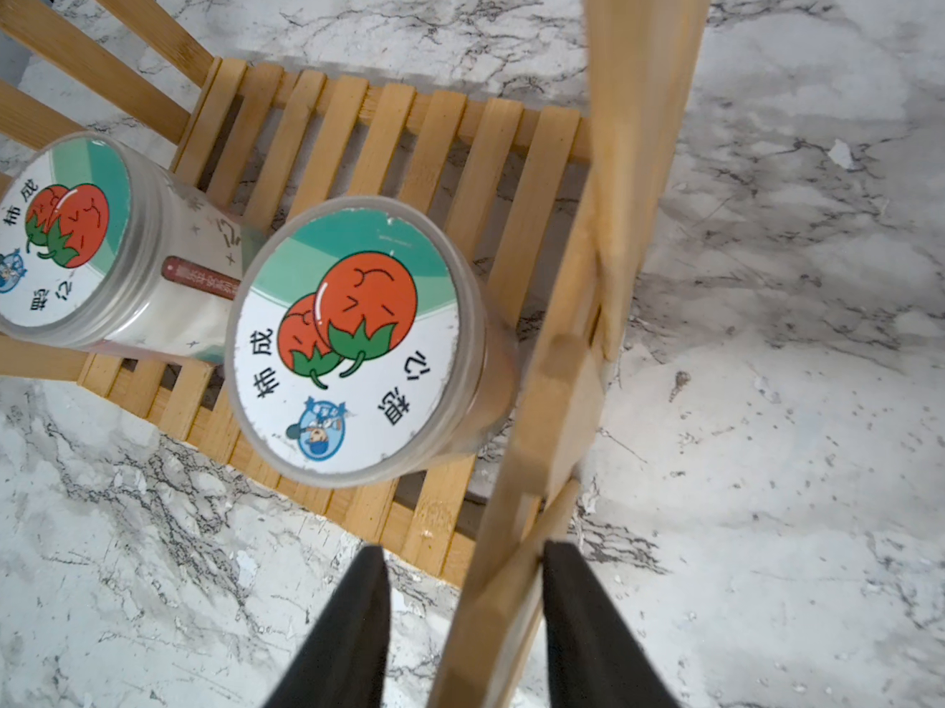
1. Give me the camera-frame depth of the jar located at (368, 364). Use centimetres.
The depth is 13.9 centimetres.
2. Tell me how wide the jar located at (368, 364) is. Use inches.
My estimate is 3.3 inches.
